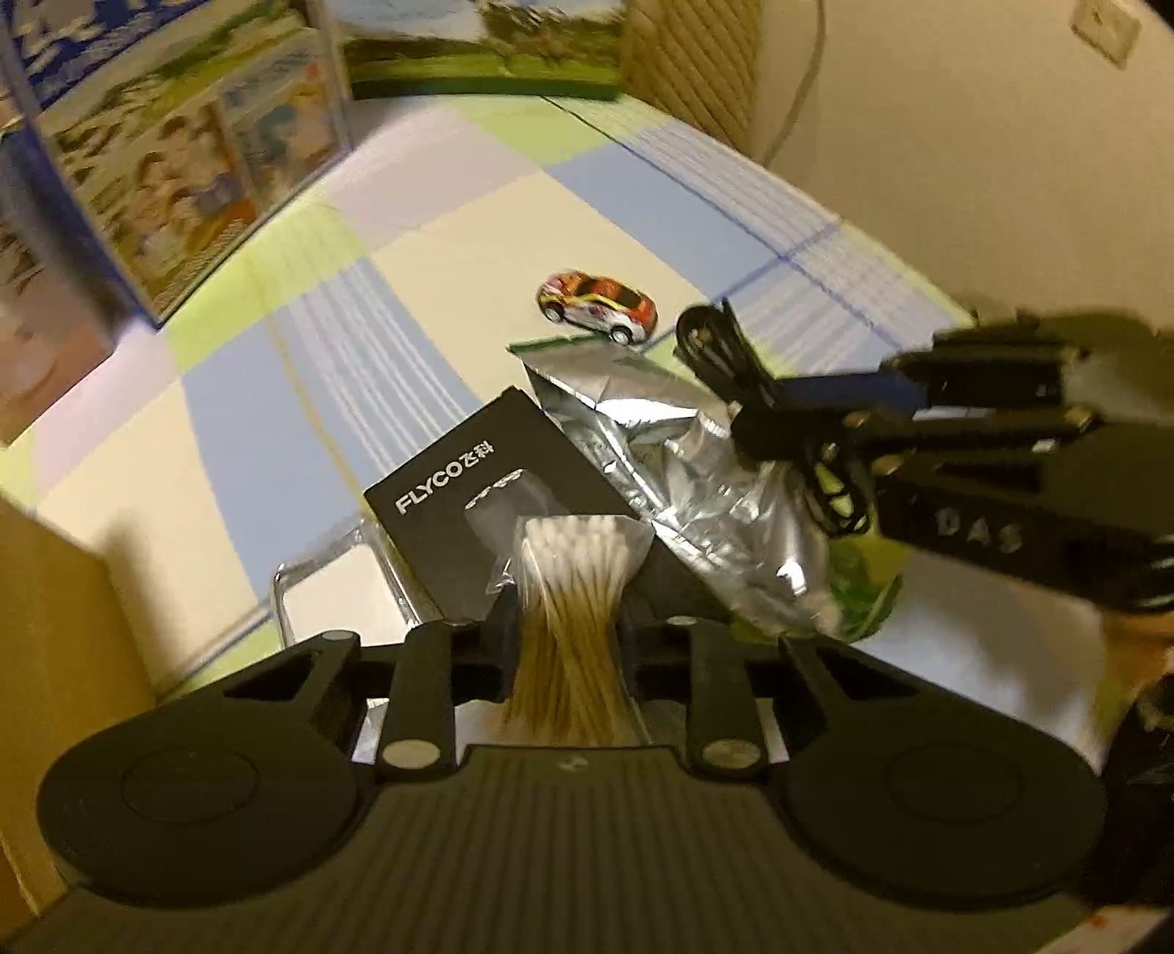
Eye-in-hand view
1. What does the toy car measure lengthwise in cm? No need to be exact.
7 centimeters
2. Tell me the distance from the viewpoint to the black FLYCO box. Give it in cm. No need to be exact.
20 centimeters
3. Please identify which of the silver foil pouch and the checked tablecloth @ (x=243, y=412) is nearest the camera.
The silver foil pouch
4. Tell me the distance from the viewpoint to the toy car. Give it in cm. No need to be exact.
28 centimeters
